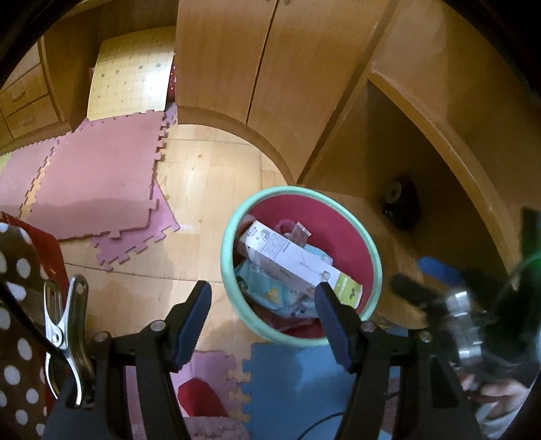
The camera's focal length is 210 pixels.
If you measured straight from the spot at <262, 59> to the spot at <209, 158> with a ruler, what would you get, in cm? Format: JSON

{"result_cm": 36.3}

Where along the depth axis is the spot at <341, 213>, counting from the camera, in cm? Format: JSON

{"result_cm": 33.5}

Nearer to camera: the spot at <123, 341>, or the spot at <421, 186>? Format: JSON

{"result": "spot at <123, 341>"}

